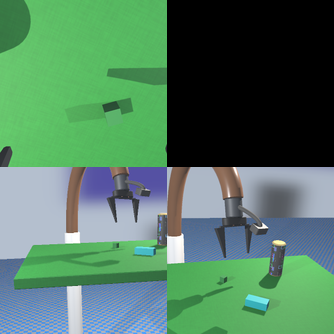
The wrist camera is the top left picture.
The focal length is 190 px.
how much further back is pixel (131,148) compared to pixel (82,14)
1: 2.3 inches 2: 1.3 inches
1
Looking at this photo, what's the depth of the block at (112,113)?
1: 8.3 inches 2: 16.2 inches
1
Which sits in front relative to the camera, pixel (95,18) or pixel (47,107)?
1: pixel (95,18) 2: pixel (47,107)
1
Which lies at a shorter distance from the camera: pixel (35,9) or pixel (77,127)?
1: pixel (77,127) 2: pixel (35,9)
2
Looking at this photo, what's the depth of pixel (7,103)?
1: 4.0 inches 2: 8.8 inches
2
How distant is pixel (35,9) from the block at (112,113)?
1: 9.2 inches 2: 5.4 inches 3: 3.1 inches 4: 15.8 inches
2
